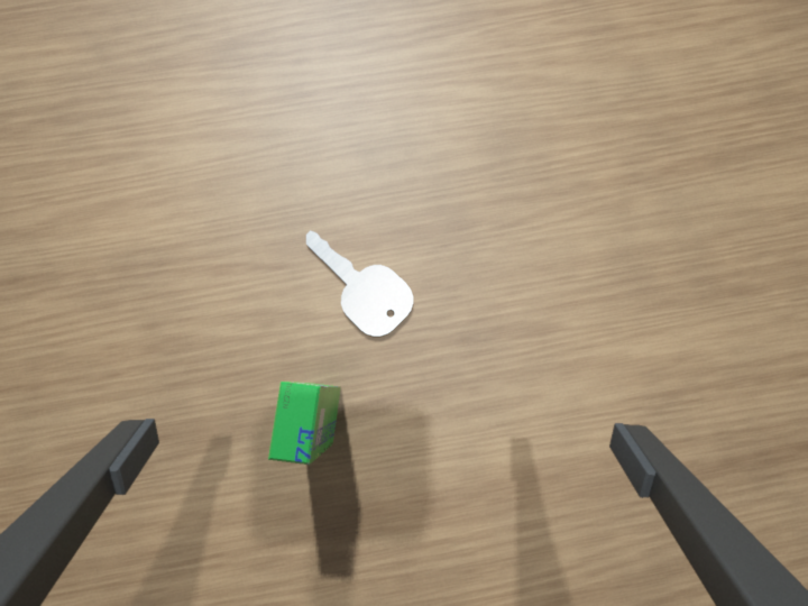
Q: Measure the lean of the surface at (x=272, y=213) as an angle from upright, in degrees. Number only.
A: 90
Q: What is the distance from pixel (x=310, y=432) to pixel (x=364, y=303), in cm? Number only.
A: 8
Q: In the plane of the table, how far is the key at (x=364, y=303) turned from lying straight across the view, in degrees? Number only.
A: 45
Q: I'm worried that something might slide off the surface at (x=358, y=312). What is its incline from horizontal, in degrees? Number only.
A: 0
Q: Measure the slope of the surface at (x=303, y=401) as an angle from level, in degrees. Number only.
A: 0
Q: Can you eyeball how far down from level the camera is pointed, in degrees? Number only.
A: 80
